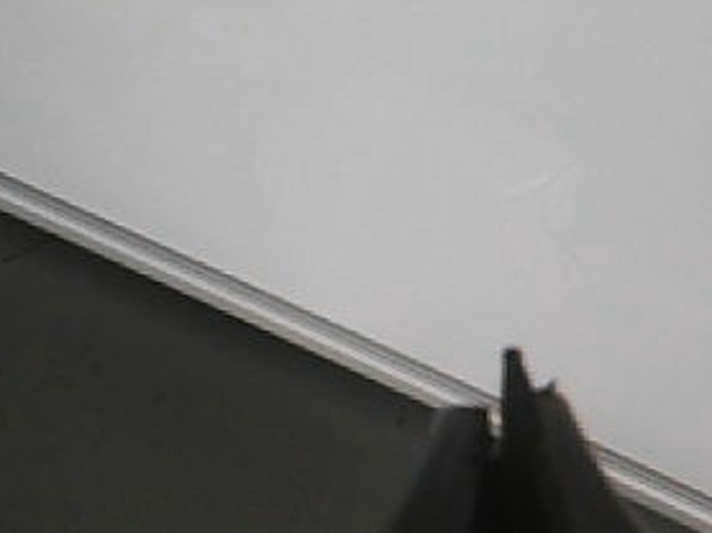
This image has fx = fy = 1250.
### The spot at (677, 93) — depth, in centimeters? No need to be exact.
It's about 41 cm away.

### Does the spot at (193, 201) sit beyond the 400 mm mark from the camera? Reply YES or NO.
YES.

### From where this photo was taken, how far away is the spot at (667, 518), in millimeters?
522 mm.

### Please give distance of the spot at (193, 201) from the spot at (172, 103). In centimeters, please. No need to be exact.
Best guess: 4 cm.

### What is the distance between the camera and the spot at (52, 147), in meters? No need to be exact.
Around 0.52 m.

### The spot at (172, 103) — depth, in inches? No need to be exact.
About 19 in from the camera.

